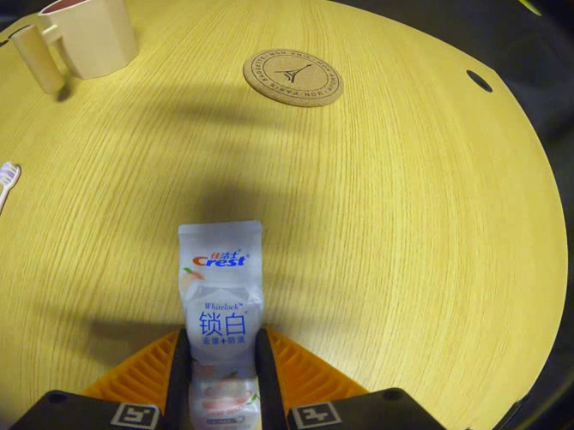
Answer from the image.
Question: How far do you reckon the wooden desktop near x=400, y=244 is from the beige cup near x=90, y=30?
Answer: 316 millimetres

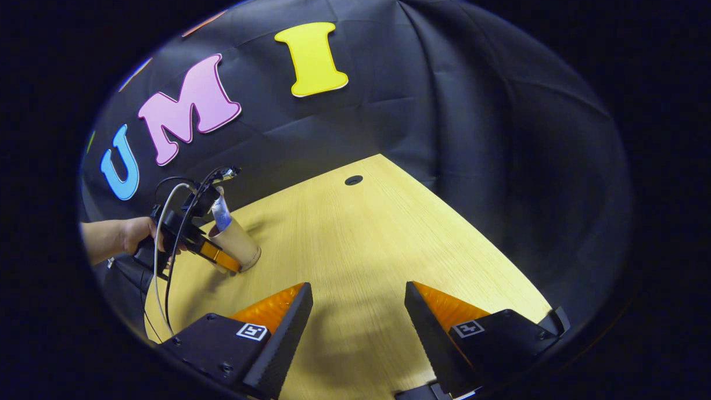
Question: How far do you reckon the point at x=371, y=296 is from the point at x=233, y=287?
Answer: 294 millimetres

